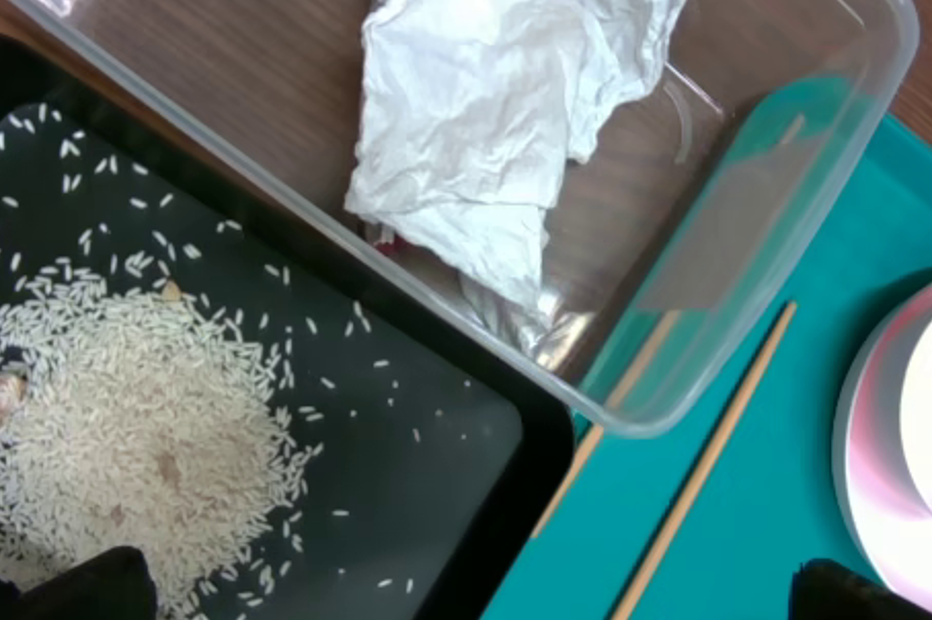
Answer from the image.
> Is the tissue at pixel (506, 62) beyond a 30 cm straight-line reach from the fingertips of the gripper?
No.
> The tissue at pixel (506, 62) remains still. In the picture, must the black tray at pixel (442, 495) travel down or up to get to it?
Up.
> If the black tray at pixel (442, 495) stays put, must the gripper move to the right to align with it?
No.
